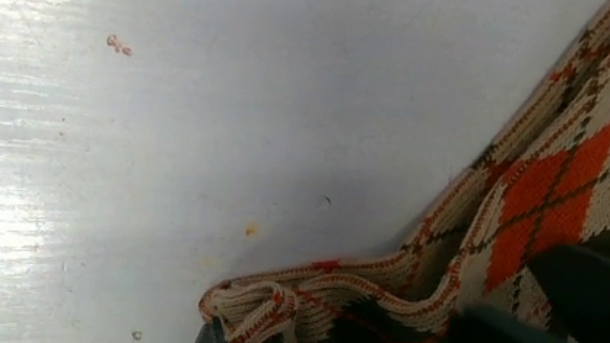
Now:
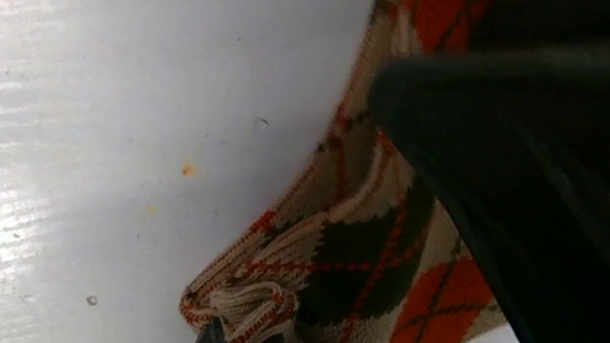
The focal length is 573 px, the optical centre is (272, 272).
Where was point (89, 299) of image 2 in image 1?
[134, 334]
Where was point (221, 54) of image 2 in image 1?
[303, 136]
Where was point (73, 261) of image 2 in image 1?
[129, 297]
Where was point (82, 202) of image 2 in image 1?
[150, 244]
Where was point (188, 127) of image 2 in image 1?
[261, 194]
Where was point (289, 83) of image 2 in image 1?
[356, 171]
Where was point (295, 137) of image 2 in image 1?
[352, 219]
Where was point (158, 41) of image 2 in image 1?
[251, 116]
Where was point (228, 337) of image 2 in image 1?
on the gripper
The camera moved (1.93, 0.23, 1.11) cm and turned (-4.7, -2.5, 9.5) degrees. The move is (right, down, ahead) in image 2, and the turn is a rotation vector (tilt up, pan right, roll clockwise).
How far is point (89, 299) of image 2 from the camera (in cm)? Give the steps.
Match in image 1: (134, 334)
Lens distortion: small
Corrected for the turn = (134, 334) rotated by (4.7, 2.5, -9.5) degrees = (169, 306)
Shift in x = 169 - 89 = 80 px
Pixels from centre = 169 - 272 = -103 px
Depth = (focal length * move right - pixels from centre * move ahead) / shift = (573 * 1.93 - (-103) * 1.11) / 80 = (1105.89 - (-114.33)) / 80 = 1220.22 / 80 = 15.3 cm
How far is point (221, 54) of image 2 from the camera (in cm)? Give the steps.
Match in image 1: (303, 136)
Lens distortion: small
Corrected for the turn = (303, 136) rotated by (4.7, 2.5, -9.5) degrees = (302, 80)
Shift in x = 302 - 221 = 81 px
Pixels from centre = 302 - 272 = 30 px
Depth = (focal length * move right - pixels from centre * move ahead) / shift = (573 * 1.93 - 30 * 1.11) / 81 = (1105.89 - 33.3) / 81 = 1072.59 / 81 = 13.2 cm
